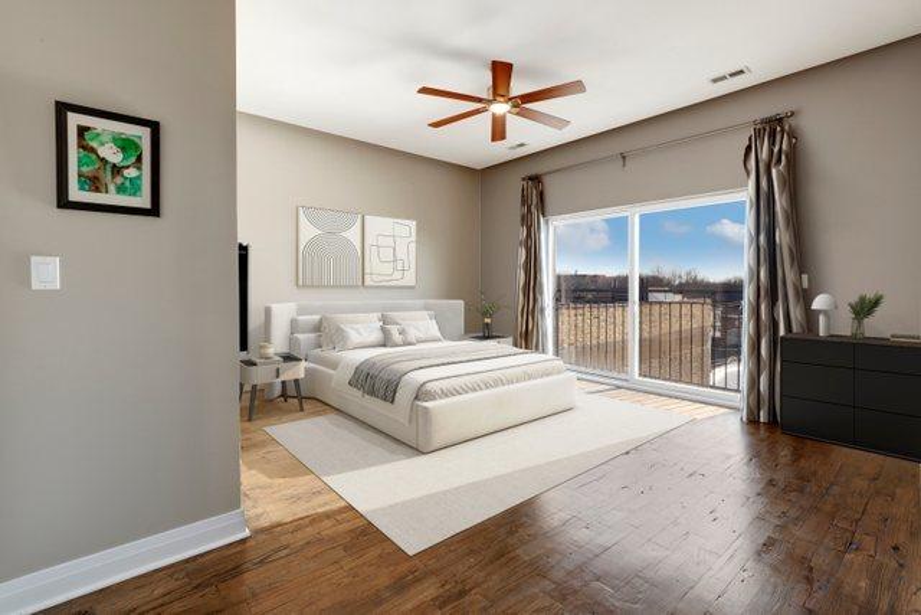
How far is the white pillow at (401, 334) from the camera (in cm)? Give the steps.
Endpoints: (383, 336), (415, 336)
Physical size ≈ 35.7 cm
Size in pixels = 415 - 383 = 32 px
Focal length ≈ 450 px
Depth = focal length * physical size / size in pixels = 450 * 35.7 / 32 = 502.0 cm
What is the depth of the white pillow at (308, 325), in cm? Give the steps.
Endpoints: (291, 324), (320, 323)
Physical size ≈ 32.6 cm
Size in pixels = sqrt((320 - 291)^2 + (324 - 323)^2) = 29 px
Depth = focal length * physical size / size in pixels = 450 * 32.6 / 29 = 505.9 cm
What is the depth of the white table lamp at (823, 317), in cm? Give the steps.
Endpoints: (827, 293), (819, 335)
Physical size ≈ 34.0 cm
Size in pixels = sqrt((827 - 819)^2 + (335 - 293)^2) = 43 px
Depth = focal length * physical size / size in pixels = 450 * 34.0 / 43 = 355.8 cm
